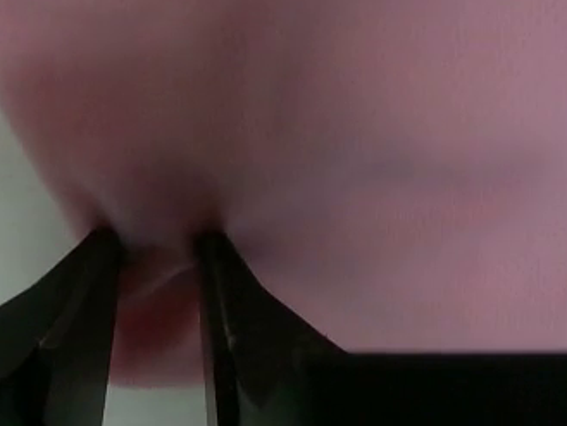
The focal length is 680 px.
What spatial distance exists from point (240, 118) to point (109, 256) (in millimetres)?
38

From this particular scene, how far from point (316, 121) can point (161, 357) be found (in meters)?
0.07

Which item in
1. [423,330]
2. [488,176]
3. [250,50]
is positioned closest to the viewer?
[250,50]

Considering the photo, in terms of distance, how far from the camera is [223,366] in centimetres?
8.3

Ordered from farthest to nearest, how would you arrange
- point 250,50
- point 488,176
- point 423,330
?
point 423,330 → point 488,176 → point 250,50

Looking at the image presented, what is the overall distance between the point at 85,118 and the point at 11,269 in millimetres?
47

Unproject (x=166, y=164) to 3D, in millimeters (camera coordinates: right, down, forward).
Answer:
(-23, -9, 131)

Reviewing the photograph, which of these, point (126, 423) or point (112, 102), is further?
point (126, 423)

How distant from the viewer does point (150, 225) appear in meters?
0.14

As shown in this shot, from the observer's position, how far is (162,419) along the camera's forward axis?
0.597ft

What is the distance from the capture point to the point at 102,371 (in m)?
0.13

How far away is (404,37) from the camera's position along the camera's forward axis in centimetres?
12.0

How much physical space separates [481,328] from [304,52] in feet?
0.27

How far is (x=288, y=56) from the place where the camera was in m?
0.12

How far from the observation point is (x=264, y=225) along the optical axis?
142 millimetres

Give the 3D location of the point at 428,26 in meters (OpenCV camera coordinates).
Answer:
(0.025, -0.032, 0.119)

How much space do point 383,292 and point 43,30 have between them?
0.09 m

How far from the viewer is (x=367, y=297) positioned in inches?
6.18

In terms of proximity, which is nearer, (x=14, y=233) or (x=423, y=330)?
(x=14, y=233)

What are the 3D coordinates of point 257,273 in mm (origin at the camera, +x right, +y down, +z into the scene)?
(-6, 13, 150)

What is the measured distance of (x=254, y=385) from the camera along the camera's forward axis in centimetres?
6.9

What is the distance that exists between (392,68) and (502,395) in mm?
95

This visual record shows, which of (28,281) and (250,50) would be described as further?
(28,281)
